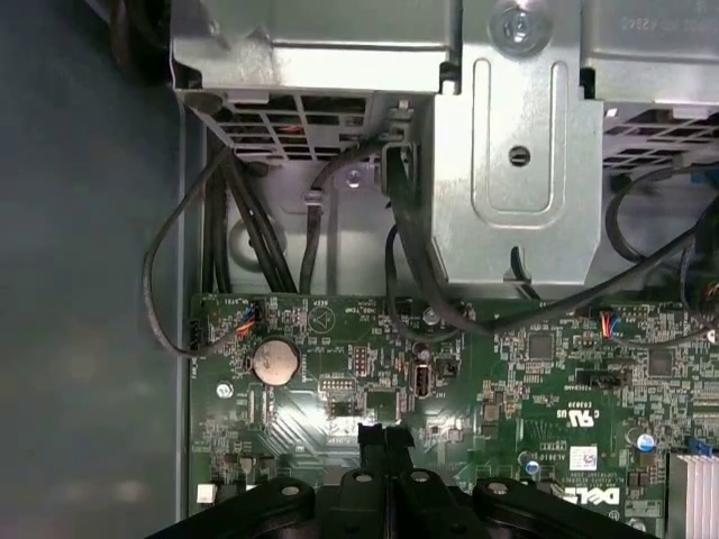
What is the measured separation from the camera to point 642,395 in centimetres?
21.1

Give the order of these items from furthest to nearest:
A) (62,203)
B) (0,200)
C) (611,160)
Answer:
(611,160) → (62,203) → (0,200)

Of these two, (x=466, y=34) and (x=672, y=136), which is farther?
(x=672, y=136)

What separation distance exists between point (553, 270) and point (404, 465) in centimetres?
7.0

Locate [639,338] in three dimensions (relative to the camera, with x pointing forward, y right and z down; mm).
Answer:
(211, 134, 30)

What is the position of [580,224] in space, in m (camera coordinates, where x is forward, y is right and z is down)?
(0.125, 0.062, -0.014)

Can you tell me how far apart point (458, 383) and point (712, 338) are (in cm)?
12.5

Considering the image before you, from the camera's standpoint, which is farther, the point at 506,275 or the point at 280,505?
the point at 506,275

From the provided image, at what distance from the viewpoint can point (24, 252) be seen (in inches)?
3.97

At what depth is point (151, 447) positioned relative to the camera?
17.4cm

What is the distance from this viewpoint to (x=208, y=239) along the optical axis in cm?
21.9

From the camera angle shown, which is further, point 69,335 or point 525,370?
point 525,370

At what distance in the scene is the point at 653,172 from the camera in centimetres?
19.9

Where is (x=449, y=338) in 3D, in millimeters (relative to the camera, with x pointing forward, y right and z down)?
(209, 43, 30)

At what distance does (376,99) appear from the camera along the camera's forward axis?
0.434ft

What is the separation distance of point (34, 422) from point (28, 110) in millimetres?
74

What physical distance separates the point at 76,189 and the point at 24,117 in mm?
25

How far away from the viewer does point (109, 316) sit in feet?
0.463

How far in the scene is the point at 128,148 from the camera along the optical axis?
14.9cm

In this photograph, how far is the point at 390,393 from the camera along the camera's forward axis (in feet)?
0.683

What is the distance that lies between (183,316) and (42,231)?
0.097 metres

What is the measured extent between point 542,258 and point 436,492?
0.224 feet

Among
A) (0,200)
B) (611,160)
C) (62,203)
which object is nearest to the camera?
(0,200)
